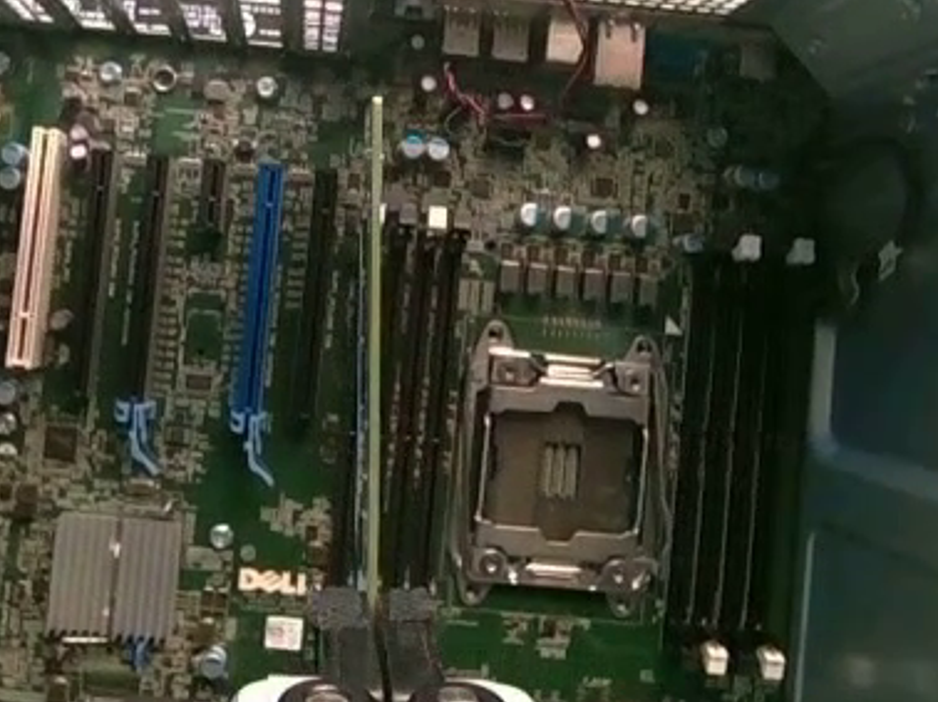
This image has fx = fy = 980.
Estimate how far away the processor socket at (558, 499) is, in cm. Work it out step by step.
Actual size ~ 8.4 cm
Endpoints: (550, 586), (572, 357)
Apparent size = sqrt((572 - 550)**2 + (586 - 357)**2) = 230 px
Depth = focal length * actual size / apparent size = 980 * 8.4 / 230 = 35.8 cm
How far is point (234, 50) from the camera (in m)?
0.37
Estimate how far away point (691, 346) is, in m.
0.36
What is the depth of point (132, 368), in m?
0.36
